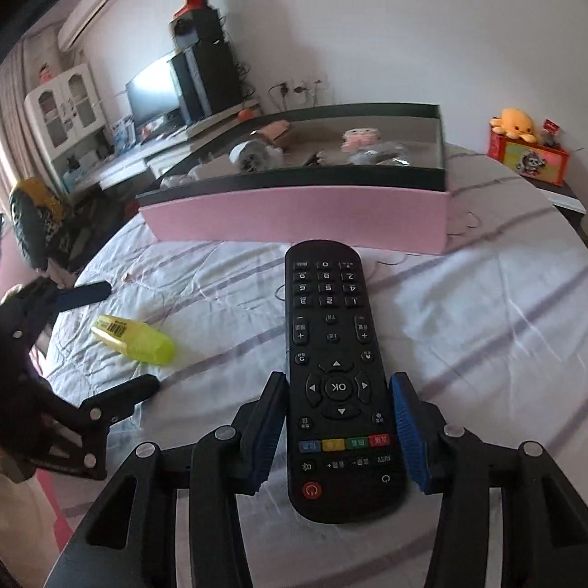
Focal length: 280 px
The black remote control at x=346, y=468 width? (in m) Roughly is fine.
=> 0.04
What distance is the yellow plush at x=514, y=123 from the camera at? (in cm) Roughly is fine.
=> 69
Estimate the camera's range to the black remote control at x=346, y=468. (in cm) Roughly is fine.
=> 9
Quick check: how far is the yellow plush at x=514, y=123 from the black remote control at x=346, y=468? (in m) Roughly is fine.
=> 1.15
